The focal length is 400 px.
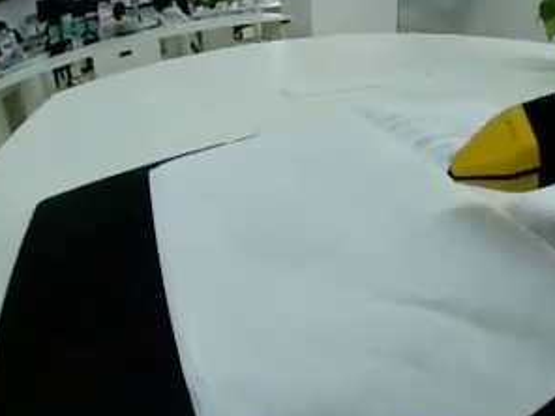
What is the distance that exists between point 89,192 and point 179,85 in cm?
36.3

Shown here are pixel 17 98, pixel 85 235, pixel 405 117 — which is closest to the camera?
pixel 85 235

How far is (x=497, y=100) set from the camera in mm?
436

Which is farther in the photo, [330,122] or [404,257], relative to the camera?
[330,122]

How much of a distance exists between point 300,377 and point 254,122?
30.2 centimetres

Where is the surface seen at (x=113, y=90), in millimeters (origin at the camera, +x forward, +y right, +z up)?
(696, -321, 229)

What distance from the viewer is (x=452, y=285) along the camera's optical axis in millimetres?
161

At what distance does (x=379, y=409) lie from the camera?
4.69 inches

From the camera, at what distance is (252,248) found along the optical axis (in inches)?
8.26

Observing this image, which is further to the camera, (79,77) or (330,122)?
(79,77)

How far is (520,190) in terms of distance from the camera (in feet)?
0.569

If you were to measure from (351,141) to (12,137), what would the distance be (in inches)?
23.42

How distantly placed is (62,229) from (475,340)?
27.4 cm

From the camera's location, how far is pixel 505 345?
0.423 feet

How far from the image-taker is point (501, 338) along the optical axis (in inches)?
5.20

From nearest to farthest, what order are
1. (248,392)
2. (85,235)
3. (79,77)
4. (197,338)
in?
(248,392) < (197,338) < (85,235) < (79,77)

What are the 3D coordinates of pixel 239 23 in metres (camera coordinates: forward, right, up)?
(2.365, -0.282, 1.198)

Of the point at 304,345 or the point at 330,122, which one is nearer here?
the point at 304,345

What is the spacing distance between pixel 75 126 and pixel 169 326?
18.26 inches

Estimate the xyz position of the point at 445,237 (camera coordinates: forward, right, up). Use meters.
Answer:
(0.191, 0.087, -0.014)

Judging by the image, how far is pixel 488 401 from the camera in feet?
0.364

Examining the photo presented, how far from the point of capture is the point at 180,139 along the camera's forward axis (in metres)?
0.382

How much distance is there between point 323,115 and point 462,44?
766 mm
